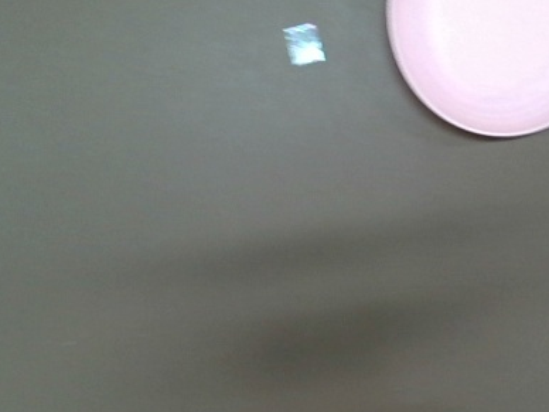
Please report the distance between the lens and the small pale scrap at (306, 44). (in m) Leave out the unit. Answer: 0.459
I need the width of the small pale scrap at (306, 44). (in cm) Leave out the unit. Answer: 2.8
